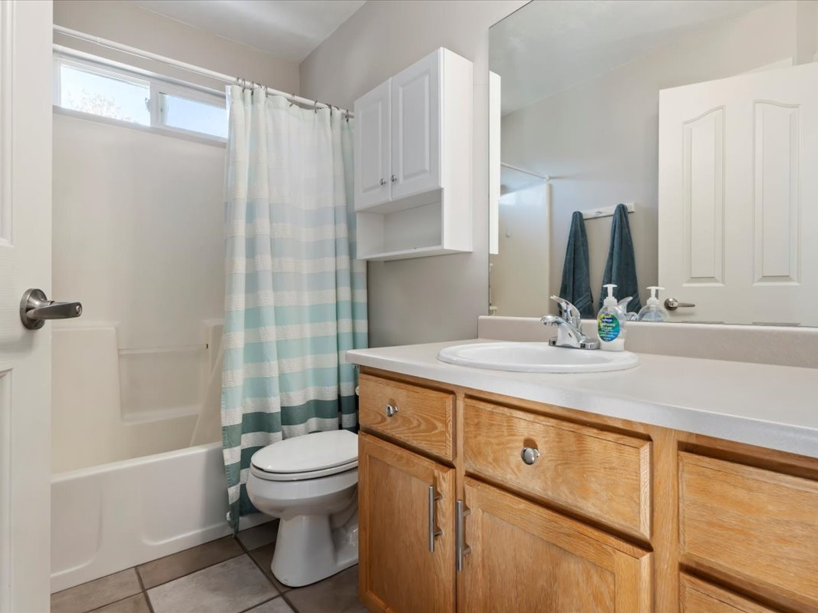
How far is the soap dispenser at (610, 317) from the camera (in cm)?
118.8
